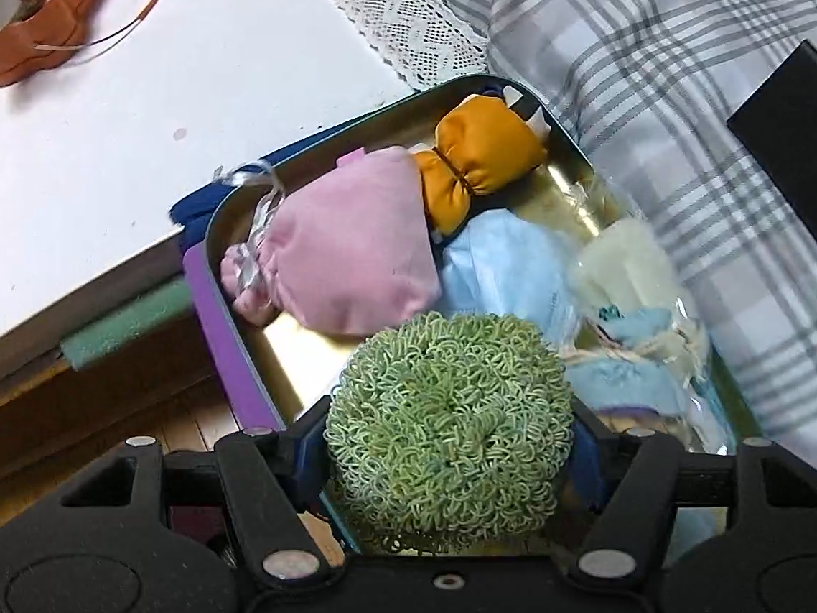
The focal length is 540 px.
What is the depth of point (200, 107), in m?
0.331
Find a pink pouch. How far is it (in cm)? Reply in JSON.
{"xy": [347, 252], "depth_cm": 22.7}
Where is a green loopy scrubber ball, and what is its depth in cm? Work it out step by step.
Location: (447, 432)
Endpoints: (325, 429), (572, 437)
Apparent size = sqrt((572 - 325)^2 + (437 - 429)^2) = 247 px
Physical size: about 5.7 cm
Distance from the camera = focal length * physical size / apparent size = 540 * 5.7 / 247 = 12.5 cm
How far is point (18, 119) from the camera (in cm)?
32.7
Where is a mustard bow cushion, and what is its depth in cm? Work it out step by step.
Location: (483, 155)
Endpoints: (422, 194), (522, 117)
Apparent size = sqrt((522 - 422)^2 + (194 - 117)^2) = 126 px
Physical size: about 6.3 cm
Distance from the camera = focal length * physical size / apparent size = 540 * 6.3 / 126 = 27.0 cm
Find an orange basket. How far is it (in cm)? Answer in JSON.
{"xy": [45, 8], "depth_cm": 29.7}
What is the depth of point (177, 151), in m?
0.319
